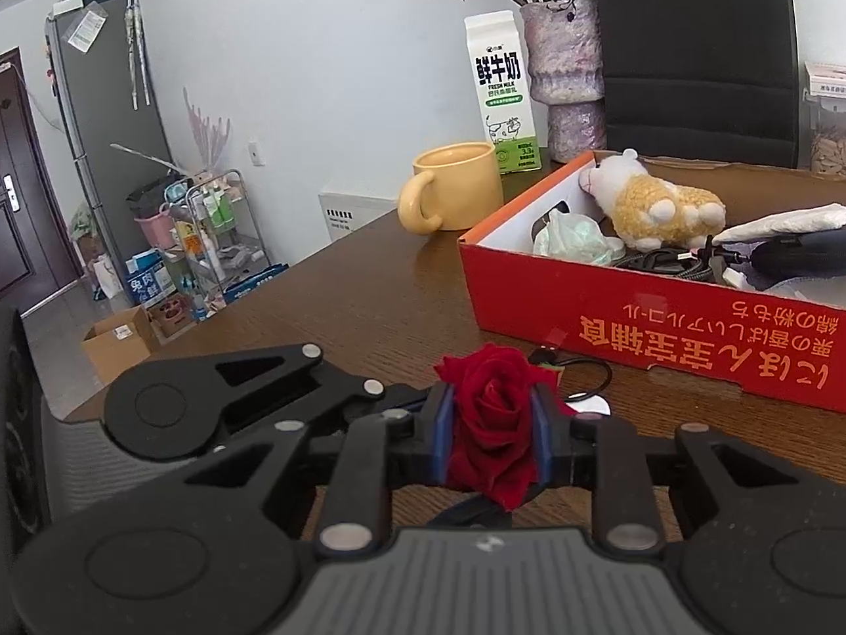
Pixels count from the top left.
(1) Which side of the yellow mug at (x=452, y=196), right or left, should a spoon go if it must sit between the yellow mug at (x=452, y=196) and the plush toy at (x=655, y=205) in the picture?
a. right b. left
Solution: a.
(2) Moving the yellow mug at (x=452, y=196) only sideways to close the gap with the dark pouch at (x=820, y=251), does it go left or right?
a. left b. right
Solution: b.
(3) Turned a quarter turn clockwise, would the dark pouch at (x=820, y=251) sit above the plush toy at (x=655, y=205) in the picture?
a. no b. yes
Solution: a.
